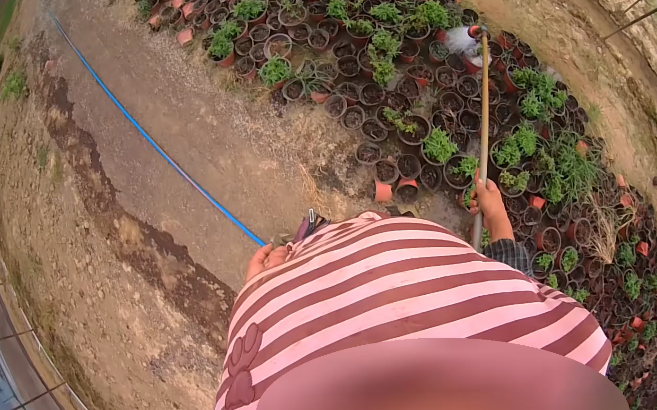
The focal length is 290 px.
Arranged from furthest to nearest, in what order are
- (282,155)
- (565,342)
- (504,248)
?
1. (282,155)
2. (504,248)
3. (565,342)

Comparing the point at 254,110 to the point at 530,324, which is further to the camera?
the point at 254,110

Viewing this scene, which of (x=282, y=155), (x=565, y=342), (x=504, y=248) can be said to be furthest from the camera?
(x=282, y=155)

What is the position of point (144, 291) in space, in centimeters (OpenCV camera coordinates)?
(-127.2, 55.2, 163.2)

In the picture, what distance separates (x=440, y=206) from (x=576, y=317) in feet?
4.24

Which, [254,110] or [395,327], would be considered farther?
[254,110]

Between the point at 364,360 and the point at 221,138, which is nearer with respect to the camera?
the point at 364,360

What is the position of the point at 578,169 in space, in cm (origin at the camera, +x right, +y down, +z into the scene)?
(143.8, -23.6, 123.2)

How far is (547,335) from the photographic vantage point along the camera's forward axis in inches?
5.94

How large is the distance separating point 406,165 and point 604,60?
6.484 ft

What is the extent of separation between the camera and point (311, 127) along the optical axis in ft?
4.90

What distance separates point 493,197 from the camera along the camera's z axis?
0.56 metres

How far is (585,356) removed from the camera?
127 mm

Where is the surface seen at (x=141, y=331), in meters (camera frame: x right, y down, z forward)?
(-1.417, 0.884, 1.670)

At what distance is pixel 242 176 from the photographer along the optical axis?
4.943 feet

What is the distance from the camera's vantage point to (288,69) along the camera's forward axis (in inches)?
53.14

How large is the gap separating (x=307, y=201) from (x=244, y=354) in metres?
1.24

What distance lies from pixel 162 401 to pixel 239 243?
1.69 meters

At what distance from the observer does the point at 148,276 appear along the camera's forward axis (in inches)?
63.94

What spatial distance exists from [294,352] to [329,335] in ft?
0.10

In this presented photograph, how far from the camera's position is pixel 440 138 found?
4.060 feet

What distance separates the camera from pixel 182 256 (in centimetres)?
159.2

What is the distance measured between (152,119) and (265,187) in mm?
948
